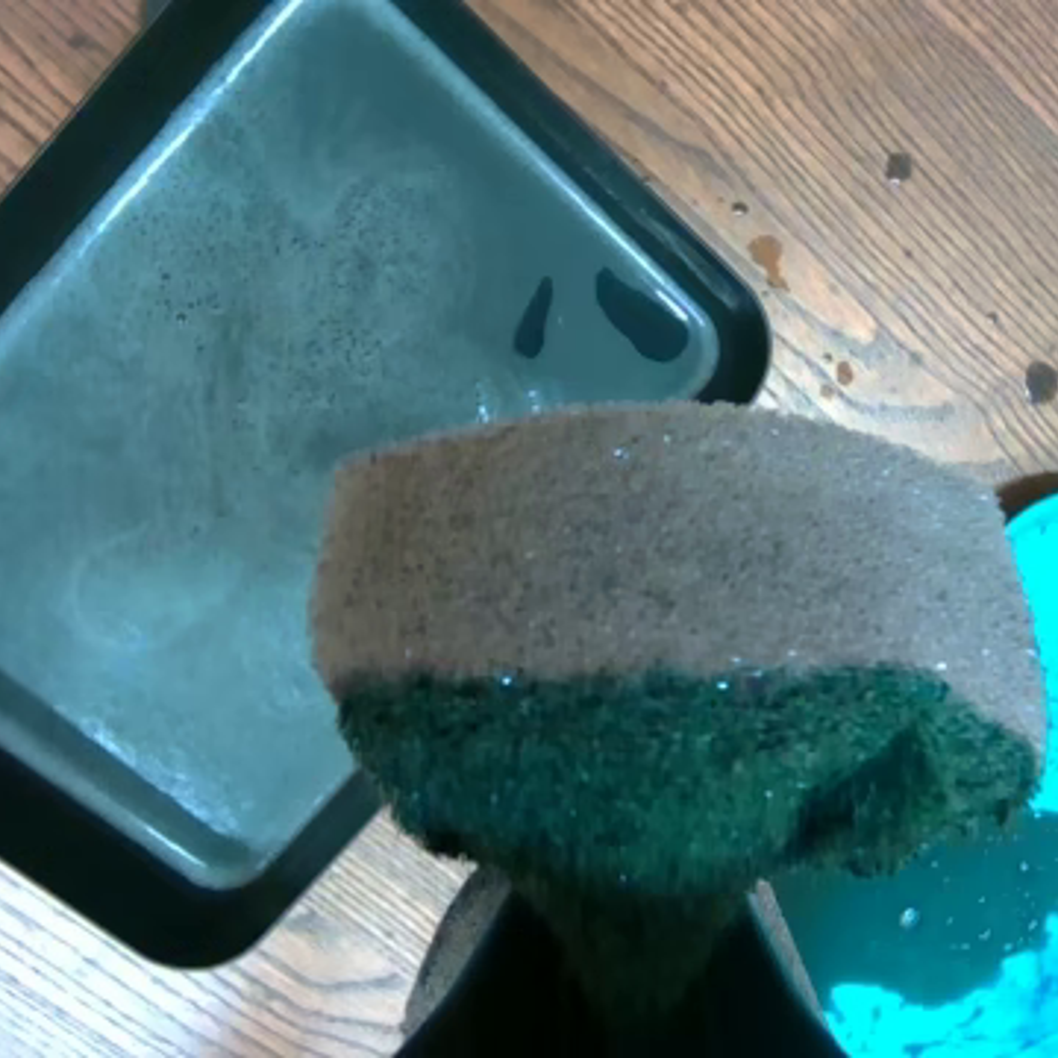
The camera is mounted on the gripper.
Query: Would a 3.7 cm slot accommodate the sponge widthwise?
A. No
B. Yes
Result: A
